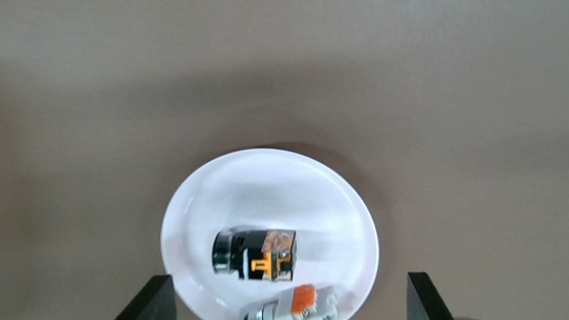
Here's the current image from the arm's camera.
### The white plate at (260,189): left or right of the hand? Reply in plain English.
Going by the photo, left.

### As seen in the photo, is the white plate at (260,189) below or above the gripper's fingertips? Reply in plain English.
In the photo, the white plate at (260,189) is above the gripper's fingertips.

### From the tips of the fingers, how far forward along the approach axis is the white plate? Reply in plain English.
I'd say 169 mm.

